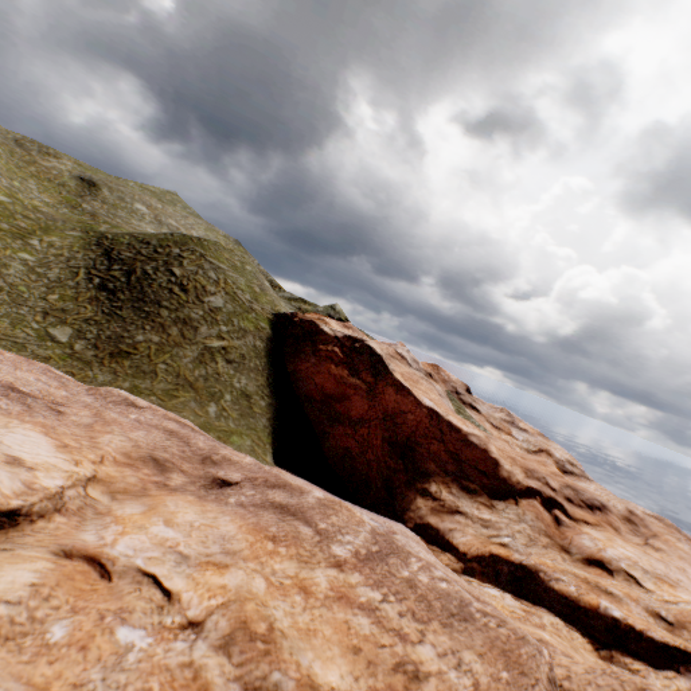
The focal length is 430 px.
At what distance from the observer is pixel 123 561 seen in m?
13.6

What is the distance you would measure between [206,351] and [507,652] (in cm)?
2555

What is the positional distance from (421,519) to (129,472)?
17.6 metres

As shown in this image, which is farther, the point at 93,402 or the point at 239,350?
the point at 239,350

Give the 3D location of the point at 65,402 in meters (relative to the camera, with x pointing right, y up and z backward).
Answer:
(-12.49, -2.69, -20.18)

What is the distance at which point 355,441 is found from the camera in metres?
31.1

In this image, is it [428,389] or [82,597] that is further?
[428,389]

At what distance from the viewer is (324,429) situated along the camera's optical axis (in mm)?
32749

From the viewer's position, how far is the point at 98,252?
116ft

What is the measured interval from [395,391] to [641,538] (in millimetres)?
23860

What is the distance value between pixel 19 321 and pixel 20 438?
13074 millimetres

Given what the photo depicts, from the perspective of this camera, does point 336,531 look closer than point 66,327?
Yes

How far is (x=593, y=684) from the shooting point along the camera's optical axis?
45.2 ft

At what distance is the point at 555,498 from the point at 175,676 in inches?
1184

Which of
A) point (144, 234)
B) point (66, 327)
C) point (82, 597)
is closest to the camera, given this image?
point (82, 597)

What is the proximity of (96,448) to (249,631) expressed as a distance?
996cm

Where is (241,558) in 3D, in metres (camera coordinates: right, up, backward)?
(-3.60, -7.52, -14.86)

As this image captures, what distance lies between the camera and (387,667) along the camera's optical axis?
11858mm

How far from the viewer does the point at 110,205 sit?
197ft

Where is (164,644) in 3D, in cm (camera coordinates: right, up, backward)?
(-479, -803, -1132)

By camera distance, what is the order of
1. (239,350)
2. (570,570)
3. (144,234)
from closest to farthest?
(570,570) < (239,350) < (144,234)

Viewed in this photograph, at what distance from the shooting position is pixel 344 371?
113 feet

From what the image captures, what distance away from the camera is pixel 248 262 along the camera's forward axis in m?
43.1
